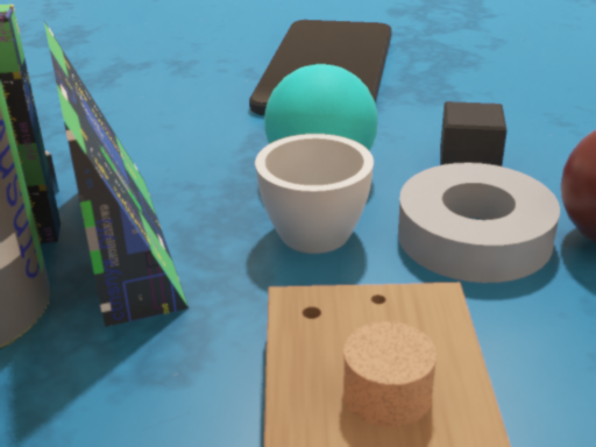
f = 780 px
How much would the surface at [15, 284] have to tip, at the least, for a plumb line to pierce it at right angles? 90 deg.
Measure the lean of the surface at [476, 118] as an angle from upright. 90 deg.
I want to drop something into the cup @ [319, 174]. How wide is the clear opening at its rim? 4 cm.
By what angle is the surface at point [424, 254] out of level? 90 deg.
